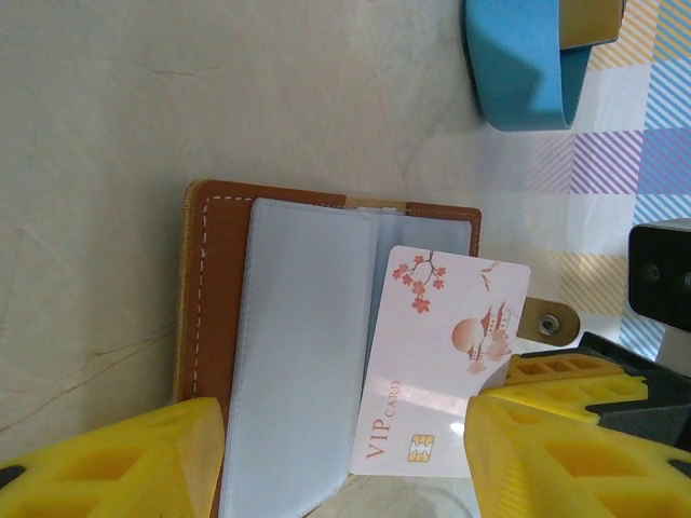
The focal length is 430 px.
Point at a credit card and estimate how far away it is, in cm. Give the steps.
Position in the image: (448, 366)
Opposite edges: (418, 476), (461, 254)
Apparent span = √((461 − 418)² + (476 − 254)²) = 226 px
True span ≈ 8.6 cm
Depth = focal length × true span / apparent span = 430 × 8.6 / 226 = 16.4 cm
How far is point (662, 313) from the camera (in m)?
0.179
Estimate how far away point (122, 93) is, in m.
0.079
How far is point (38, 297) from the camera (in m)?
0.071
